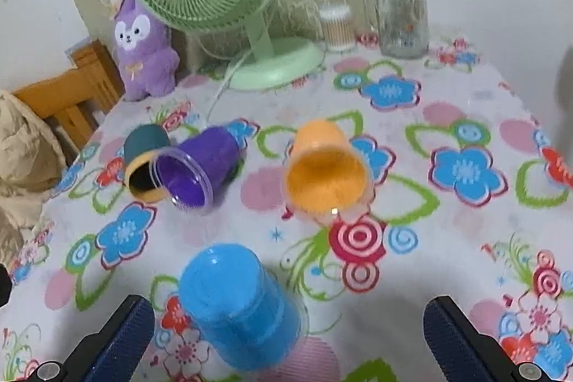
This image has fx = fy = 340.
Horizontal move in the image needed to bring the purple plush toy to the blue cup @ <240, 310>: right.
In the frame, the orange cup @ <325, 173> relative to the purple plush toy is on the right.
In this photo, the way the purple cup @ <194, 168> must go, left or right, to reach the orange cup @ <325, 173> is right.
